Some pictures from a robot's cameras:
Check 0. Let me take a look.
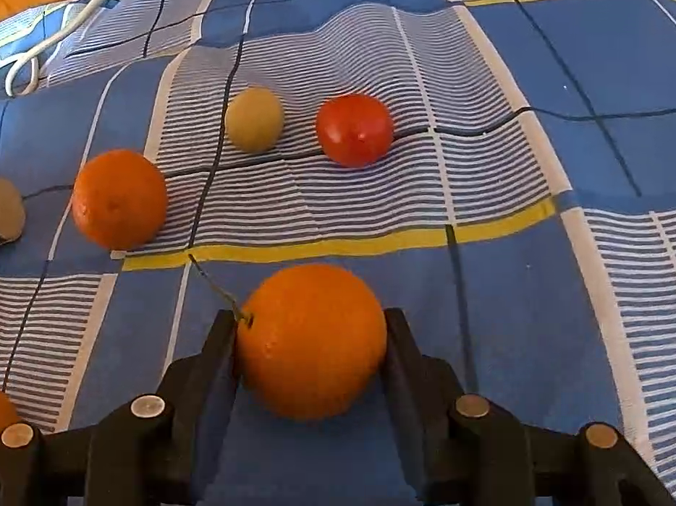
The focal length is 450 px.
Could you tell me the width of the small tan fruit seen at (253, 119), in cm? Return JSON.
{"answer_cm": 2.5}

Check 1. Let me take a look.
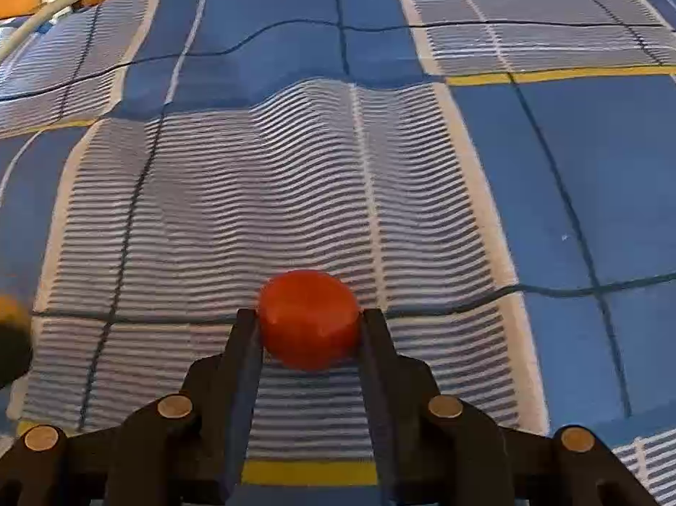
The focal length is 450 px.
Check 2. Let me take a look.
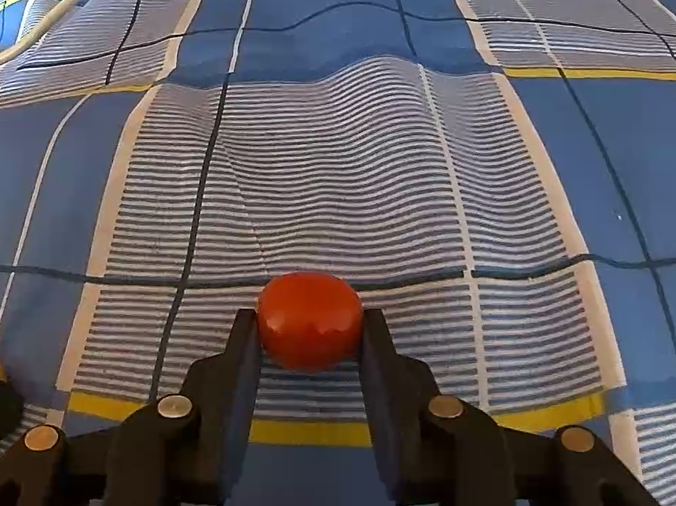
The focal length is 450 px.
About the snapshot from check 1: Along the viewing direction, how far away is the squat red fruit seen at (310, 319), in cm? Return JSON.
{"answer_cm": 11.0}

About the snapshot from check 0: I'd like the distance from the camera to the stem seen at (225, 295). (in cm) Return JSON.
{"answer_cm": 14.4}

